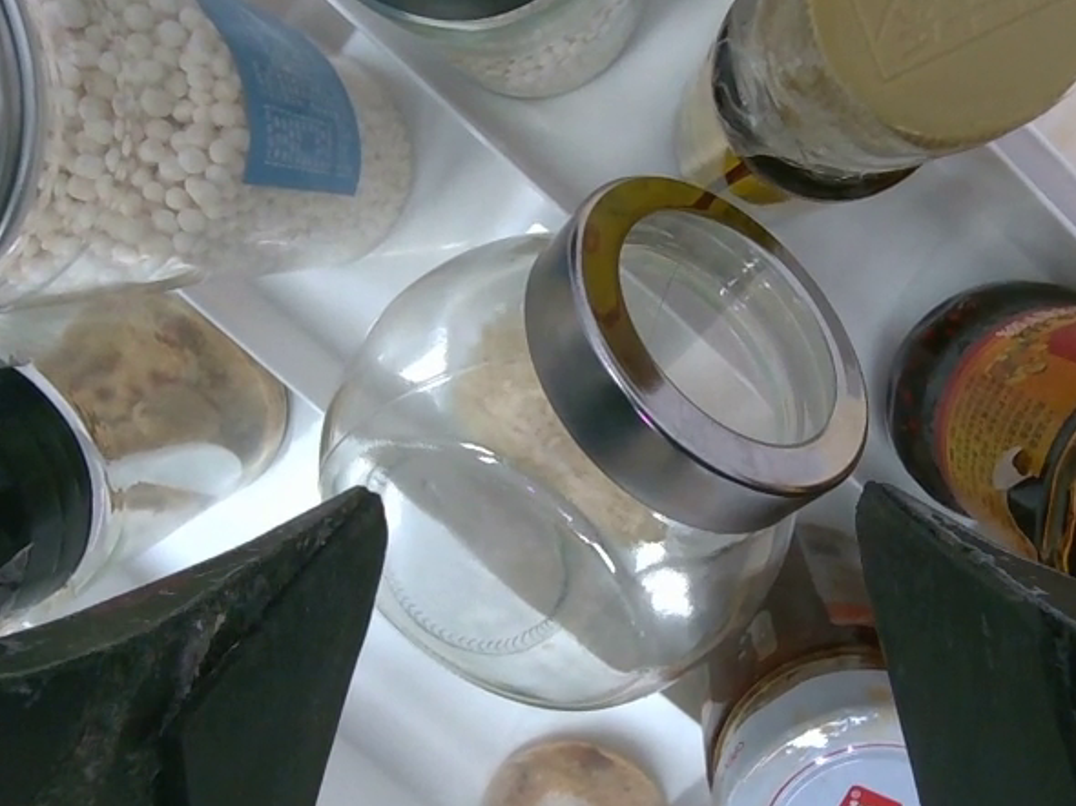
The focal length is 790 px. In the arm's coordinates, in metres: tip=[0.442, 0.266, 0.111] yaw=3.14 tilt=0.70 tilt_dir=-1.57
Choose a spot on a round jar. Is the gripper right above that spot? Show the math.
Round jar: at (595, 414)
Spot straight below the gripper: (621, 500)
Offset right in the picture ≈ -0.003 m
Offset up in the picture ≈ 0.021 m
Picture right, in the arm's axes = (cos(yaw), sin(yaw)) = (cos(3.14), sin(3.14)) = (-1.000, 0.002)
Picture up, in the arm's axes = (-sin(yaw), cos(yaw)) = (-0.002, -1.000)
Move = offset right × picture right + offset up × picture up = -0.003 × (-1.000, 0.002) + 0.021 × (-0.002, -1.000) = (0.003, -0.021) m
Goal = tip + move = (0.442, 0.266) + (0.003, -0.021) = (0.445, 0.245) m
Length of the move = √(0.003² + (-0.021)²) = 0.021 m
Lined up (within 0.02 m)? 0.021 ≥ 0.02, so no
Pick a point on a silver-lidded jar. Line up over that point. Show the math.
Silver-lidded jar: at (526, 13)
Spot straight below the gripper: (621, 500)
Offset right in the picture ≈ -0.016 m
Offset up in the picture ≈ 0.087 m
Picture right, in the arm's axes = (cos(yaw), sin(yaw)) = (cos(3.14), sin(3.14)) = (-1.000, 0.002)
Picture up, in the arm's axes = (-sin(yaw), cos(yaw)) = (-0.002, -1.000)
Move = offset right × picture right + offset up × picture up = -0.016 × (-1.000, 0.002) + 0.087 × (-0.002, -1.000) = (0.016, -0.087) m
Goal = tip + move = (0.442, 0.266) + (0.016, -0.087) = (0.458, 0.179) m
Length of the move = √(0.016² + (-0.087)²) = 0.088 m
Lined up before moving (within 0.02 m)? 0.088 ≥ 0.02, so no
